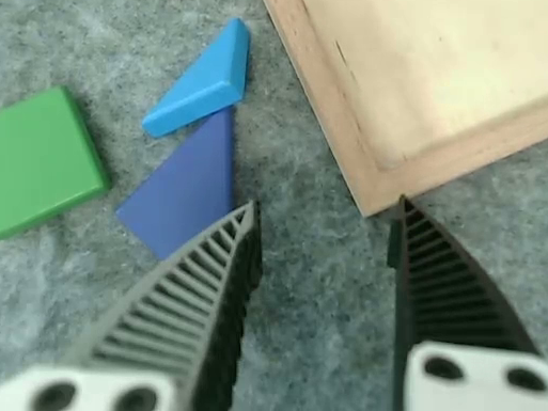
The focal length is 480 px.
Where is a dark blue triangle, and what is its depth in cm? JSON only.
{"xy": [185, 188], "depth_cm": 14.9}
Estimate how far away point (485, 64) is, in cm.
17.9
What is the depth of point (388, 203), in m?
0.155
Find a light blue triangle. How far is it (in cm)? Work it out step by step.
Position in the image: (201, 85)
Opposite edges: (171, 132), (249, 44)
Apparent size = sqrt((249 - 171)^2 + (132 - 44)^2) = 118 px
Actual size ≈ 3.9 cm
Distance = focal length * actual size / apparent size = 480 * 3.9 / 118 = 15.9 cm
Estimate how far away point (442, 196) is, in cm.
16.3
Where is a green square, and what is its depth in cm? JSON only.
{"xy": [34, 161], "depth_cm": 14.5}
